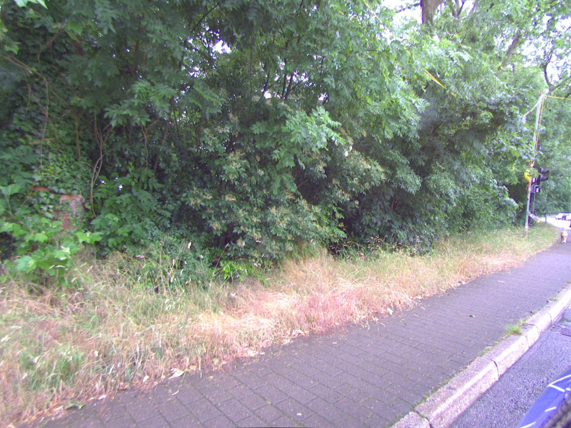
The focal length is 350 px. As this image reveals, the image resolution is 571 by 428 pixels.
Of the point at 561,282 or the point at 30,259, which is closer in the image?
the point at 30,259

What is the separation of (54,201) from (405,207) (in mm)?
7902

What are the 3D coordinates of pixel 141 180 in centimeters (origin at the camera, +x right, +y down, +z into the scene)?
(-187, -42, 454)

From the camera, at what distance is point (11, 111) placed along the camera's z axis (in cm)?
385

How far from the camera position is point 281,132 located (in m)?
4.31

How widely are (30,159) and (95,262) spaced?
1.26 metres

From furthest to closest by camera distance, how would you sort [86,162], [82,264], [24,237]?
[86,162]
[82,264]
[24,237]

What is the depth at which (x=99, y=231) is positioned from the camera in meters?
3.54

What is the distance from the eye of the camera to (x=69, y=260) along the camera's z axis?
3516 mm

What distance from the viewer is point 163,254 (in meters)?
4.32

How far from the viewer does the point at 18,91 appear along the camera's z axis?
12.3ft

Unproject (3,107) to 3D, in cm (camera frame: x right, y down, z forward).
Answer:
(-304, -110, 371)

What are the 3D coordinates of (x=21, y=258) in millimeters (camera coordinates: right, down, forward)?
(-2197, 353, 2893)

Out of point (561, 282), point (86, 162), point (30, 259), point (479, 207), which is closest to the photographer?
point (30, 259)

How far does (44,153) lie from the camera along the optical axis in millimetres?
3788

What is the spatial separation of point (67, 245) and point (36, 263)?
1.24ft

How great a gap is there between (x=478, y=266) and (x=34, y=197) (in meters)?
7.88

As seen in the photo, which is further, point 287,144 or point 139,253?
point 139,253

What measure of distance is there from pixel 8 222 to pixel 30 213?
578 mm

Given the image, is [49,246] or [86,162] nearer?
[49,246]

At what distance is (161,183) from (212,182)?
66cm

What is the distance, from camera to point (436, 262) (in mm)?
6961

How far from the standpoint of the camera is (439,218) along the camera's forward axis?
32.7ft
